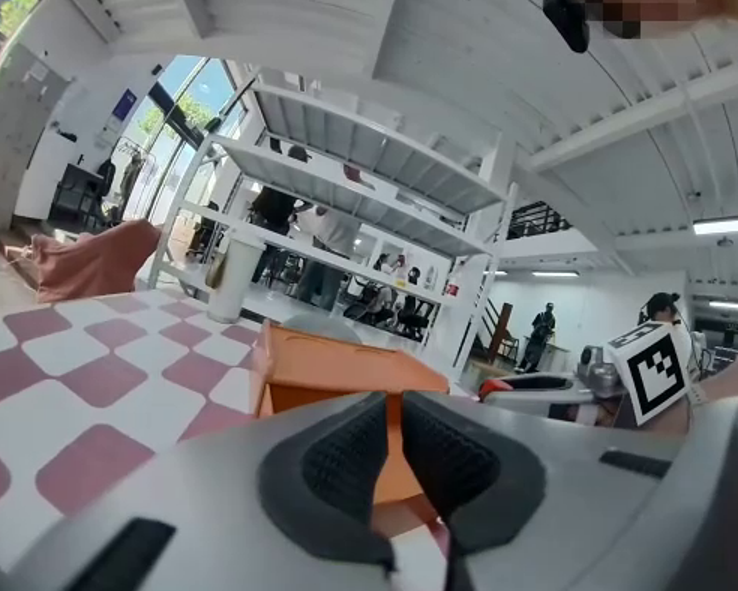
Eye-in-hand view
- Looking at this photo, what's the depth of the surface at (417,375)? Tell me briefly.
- Roughly 0.3 meters from the viewpoint.
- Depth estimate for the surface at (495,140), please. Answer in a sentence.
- The camera is 1.8 meters from the surface at (495,140).
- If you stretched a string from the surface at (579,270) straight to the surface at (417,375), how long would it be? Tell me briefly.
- Close to 5.7 meters.
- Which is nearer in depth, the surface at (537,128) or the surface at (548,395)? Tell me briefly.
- The surface at (548,395), by the look of it.
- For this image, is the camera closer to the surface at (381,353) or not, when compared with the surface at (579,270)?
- yep
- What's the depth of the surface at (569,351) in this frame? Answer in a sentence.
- The depth is 3.5 meters.
